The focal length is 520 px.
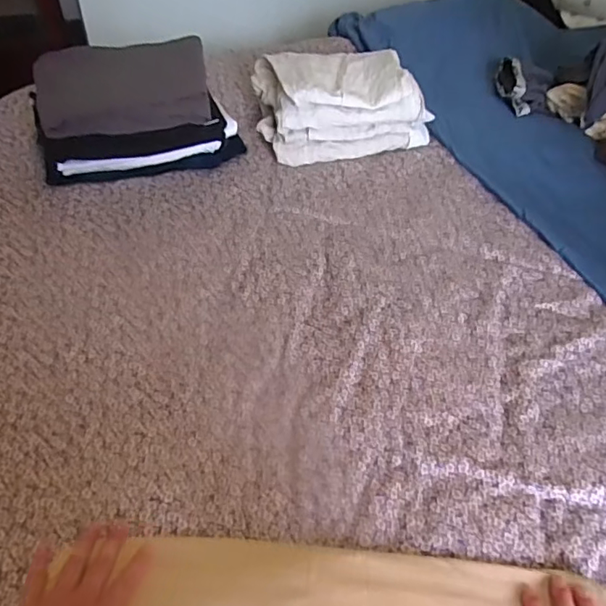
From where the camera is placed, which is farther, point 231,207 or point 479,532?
point 231,207

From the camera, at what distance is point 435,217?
0.824m

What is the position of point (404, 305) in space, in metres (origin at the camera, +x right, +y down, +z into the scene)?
(0.138, 0.003, 0.707)

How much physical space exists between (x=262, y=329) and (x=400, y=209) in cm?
31.6

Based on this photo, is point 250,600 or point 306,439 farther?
point 306,439

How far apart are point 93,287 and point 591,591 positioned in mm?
651

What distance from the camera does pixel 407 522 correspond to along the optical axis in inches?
21.05

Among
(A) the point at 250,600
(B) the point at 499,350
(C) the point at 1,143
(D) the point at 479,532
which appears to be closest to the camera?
(A) the point at 250,600

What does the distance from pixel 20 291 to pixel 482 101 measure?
0.864m

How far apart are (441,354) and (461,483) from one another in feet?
0.540

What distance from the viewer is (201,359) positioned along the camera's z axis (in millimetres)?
641

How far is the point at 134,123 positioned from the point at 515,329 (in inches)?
24.12

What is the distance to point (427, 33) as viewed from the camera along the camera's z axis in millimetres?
1124

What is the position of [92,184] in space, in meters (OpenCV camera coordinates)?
(-0.333, -0.188, 0.828)

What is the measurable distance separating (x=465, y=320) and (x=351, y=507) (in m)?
0.302

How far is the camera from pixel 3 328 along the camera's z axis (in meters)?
0.648

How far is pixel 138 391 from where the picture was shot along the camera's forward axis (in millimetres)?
609

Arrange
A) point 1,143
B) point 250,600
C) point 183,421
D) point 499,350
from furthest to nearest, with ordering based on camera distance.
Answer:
point 1,143, point 499,350, point 183,421, point 250,600

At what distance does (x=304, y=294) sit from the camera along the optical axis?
2.337ft

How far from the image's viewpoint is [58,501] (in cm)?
53.3

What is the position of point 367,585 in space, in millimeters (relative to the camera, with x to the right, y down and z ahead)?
(59, 260, 482)

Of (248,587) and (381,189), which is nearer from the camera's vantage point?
(248,587)

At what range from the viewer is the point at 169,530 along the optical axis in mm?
524
